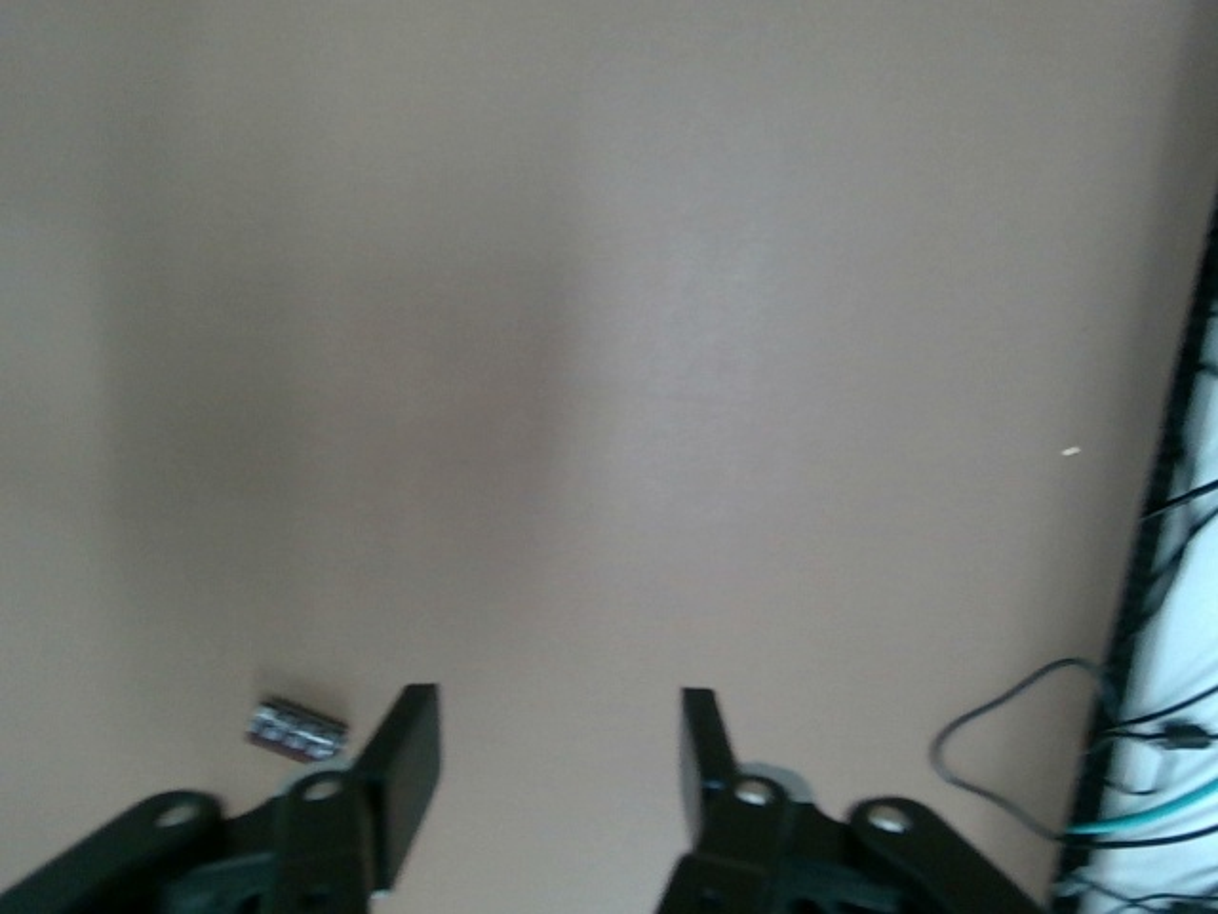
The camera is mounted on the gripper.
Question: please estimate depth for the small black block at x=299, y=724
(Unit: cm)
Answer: 50.4

